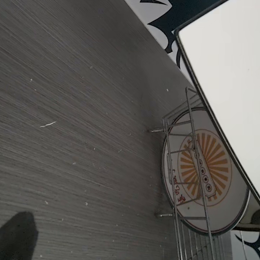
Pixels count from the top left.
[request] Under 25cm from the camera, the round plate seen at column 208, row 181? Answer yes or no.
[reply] No
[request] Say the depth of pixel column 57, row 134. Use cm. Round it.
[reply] 33cm
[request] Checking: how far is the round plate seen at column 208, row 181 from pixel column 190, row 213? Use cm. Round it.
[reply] 7cm
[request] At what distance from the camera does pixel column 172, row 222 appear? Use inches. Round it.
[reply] 20in
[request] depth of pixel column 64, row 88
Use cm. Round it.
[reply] 35cm
